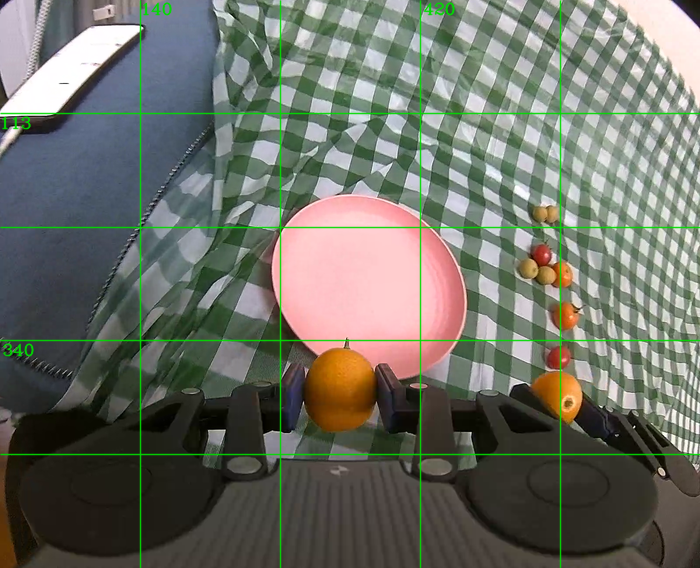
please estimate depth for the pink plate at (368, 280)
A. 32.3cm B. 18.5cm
A.
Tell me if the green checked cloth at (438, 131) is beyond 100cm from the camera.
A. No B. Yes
A.
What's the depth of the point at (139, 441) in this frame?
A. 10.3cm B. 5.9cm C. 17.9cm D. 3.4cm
B.
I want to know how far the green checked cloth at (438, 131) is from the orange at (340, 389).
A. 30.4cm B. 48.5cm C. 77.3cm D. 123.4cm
B.
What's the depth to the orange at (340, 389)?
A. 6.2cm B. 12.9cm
B.
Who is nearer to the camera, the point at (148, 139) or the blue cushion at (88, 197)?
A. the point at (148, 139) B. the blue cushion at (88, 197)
B.
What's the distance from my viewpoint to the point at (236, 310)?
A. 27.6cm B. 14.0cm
A.
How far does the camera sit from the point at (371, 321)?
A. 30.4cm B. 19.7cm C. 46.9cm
A.
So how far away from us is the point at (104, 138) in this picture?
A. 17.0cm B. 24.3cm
A.
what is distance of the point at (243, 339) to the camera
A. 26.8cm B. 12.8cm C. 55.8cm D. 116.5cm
A.
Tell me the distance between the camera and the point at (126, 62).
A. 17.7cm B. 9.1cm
A.
